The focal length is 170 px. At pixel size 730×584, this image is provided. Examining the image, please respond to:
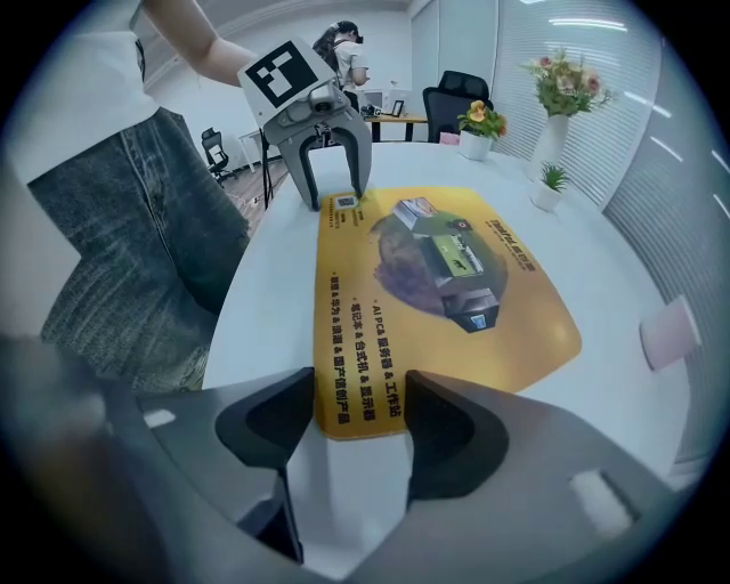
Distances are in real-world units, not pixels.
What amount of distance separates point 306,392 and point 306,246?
0.145m

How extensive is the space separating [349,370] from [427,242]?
0.470 feet

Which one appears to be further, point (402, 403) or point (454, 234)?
point (454, 234)

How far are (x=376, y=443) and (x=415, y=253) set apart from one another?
0.157m

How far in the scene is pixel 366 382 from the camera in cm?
10.4

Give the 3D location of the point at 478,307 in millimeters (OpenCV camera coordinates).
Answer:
(96, 16, 127)

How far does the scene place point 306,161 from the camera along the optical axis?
178 mm

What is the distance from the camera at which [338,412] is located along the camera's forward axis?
0.094 m

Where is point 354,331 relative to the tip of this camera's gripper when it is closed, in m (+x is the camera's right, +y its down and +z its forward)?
(0.000, -0.021, 0.018)

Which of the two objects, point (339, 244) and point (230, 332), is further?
point (339, 244)

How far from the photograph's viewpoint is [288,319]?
0.133m

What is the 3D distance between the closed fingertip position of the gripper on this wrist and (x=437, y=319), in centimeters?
7.2

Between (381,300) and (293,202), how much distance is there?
0.218 metres

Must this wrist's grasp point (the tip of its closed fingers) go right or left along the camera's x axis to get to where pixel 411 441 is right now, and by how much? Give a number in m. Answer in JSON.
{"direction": "right", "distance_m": 0.036}

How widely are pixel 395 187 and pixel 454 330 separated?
0.230 metres

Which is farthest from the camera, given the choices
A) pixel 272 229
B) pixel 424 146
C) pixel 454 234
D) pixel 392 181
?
pixel 424 146

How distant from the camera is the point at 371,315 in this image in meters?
0.131

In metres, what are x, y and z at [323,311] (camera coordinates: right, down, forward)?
(-0.032, 0.019, 0.135)

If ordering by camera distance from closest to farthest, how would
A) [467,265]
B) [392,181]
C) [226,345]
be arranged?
[226,345] → [467,265] → [392,181]

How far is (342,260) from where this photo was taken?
0.165 meters

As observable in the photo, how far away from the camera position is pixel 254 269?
0.169 metres

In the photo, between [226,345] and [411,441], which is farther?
[226,345]

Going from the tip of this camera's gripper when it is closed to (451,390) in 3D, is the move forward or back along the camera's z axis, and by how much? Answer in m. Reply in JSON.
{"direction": "back", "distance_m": 0.044}

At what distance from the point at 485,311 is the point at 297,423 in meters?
0.153

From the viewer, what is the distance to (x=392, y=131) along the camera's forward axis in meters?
2.422

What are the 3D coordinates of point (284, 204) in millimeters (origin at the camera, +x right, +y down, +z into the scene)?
(-124, -131, 243)

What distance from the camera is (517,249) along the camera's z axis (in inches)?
6.38
